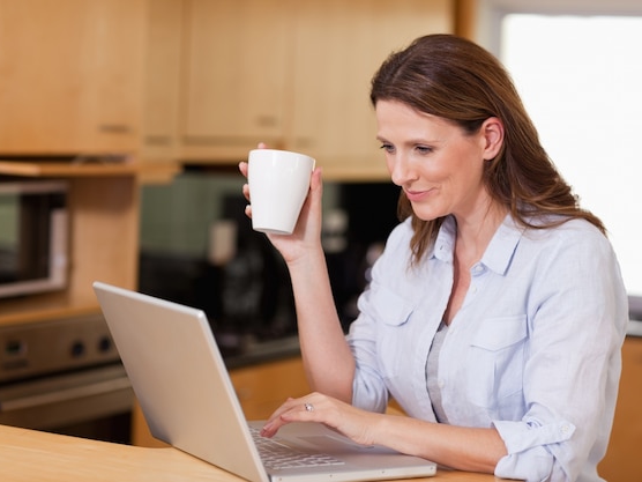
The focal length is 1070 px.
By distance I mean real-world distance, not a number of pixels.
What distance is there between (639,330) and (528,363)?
272cm

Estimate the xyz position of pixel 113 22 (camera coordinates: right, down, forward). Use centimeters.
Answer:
(-58, -62, 303)

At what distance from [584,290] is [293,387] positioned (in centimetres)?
216

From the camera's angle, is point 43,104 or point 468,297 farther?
point 43,104

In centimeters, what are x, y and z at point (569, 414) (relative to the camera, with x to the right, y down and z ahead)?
(37, 26, 160)

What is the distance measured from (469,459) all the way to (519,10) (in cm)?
347

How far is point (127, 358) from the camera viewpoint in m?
1.64

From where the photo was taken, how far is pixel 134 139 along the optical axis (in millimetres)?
3139

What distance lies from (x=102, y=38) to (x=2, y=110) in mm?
397

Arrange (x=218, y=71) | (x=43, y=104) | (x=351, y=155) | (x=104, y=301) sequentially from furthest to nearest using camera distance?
(x=351, y=155) > (x=218, y=71) > (x=43, y=104) > (x=104, y=301)

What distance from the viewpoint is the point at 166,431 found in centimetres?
165

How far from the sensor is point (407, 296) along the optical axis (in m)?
1.99

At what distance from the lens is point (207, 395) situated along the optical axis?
1.45 meters

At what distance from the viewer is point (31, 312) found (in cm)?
295

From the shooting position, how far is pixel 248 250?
4291 mm

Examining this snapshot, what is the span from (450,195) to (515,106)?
0.19m

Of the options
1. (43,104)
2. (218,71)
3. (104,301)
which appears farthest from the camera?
(218,71)

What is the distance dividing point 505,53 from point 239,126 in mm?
1622

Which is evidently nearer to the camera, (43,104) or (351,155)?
(43,104)

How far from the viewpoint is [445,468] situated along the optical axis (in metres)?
1.63

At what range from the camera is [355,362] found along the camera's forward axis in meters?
1.99

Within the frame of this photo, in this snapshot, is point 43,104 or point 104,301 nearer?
point 104,301

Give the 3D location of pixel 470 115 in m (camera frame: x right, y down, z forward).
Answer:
(0.25, -0.21, 1.77)
